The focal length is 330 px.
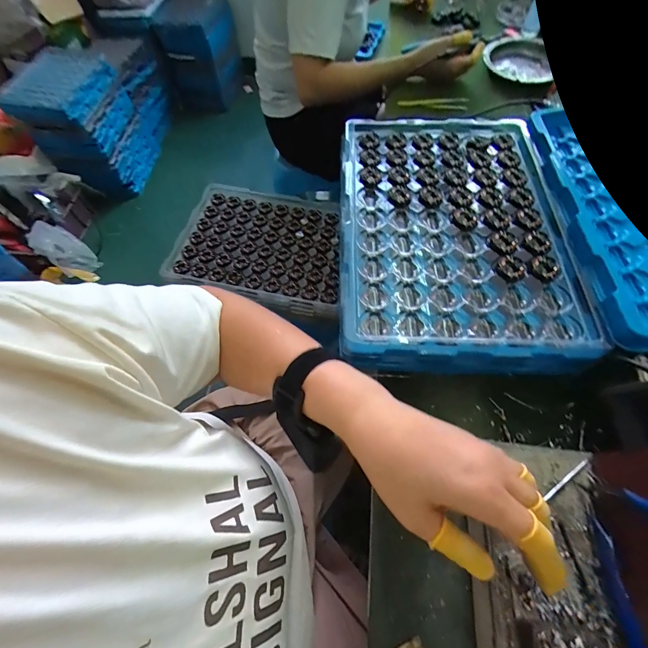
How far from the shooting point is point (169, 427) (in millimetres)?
216

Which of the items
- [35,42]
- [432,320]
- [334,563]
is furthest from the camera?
[35,42]

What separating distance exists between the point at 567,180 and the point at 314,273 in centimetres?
41.8

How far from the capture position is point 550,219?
1.323ft

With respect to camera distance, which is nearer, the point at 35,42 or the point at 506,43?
the point at 506,43

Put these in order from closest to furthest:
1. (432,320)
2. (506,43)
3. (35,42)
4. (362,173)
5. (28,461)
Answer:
(28,461) → (432,320) → (362,173) → (506,43) → (35,42)

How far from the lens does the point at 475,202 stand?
1.392 ft

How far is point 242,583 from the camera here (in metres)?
0.214

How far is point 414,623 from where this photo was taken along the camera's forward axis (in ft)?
0.934

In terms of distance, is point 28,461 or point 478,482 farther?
point 478,482

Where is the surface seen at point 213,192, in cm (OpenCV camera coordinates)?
(-25.4, -30.3, 75.1)

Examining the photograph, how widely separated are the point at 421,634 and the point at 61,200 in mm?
1825

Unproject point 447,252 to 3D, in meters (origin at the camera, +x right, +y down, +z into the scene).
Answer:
(0.151, -0.088, 0.401)

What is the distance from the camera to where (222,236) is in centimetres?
70.3

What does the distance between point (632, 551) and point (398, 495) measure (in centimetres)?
19.1

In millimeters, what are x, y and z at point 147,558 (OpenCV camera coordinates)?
(-91, 121, 170)

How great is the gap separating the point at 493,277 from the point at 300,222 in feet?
1.477

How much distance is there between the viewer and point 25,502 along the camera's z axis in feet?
0.461

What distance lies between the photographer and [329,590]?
1.542 ft

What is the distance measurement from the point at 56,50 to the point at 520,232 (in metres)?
2.045

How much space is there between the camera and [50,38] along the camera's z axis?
146.7 centimetres

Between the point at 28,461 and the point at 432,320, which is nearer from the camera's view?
the point at 28,461

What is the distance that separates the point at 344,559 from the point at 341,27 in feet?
3.173
